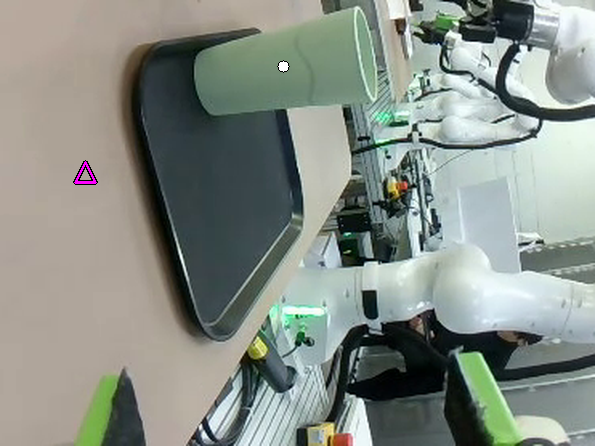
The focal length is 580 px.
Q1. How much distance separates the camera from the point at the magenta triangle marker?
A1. Approximately 0.36 meters.

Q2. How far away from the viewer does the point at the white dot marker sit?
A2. Approximately 0.48 meters.

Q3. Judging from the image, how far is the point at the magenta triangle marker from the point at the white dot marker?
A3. Approximately 0.20 meters.

